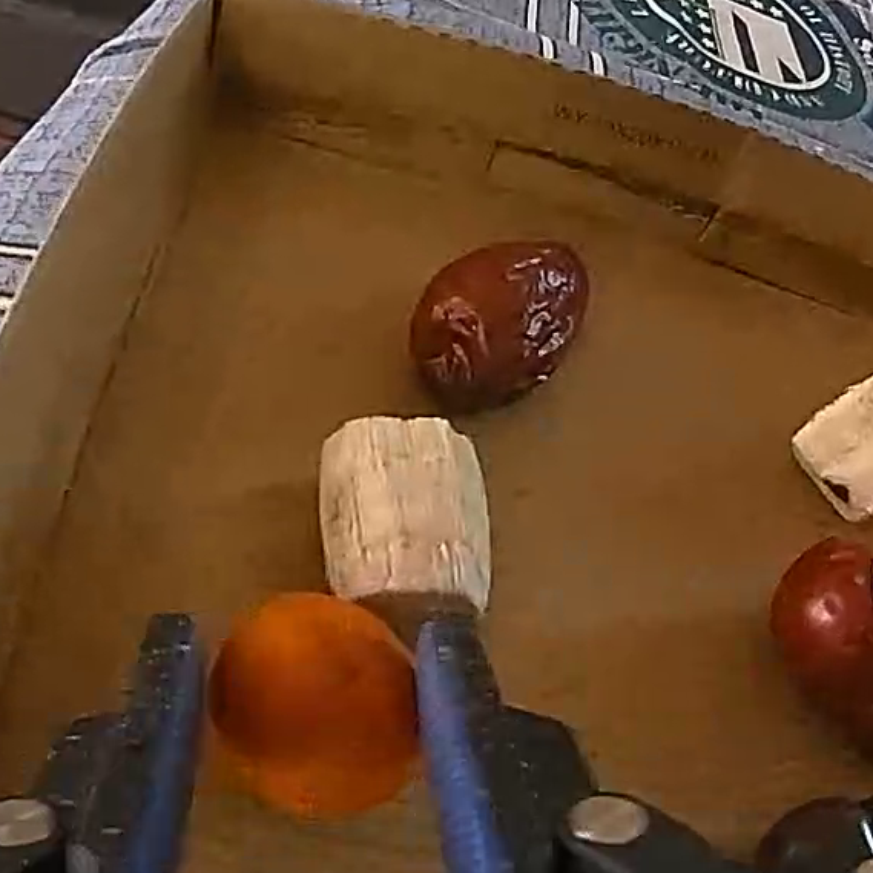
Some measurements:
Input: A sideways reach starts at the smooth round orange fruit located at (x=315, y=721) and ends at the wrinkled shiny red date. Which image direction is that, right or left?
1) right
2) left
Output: 1
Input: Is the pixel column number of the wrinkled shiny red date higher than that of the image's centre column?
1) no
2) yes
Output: 2
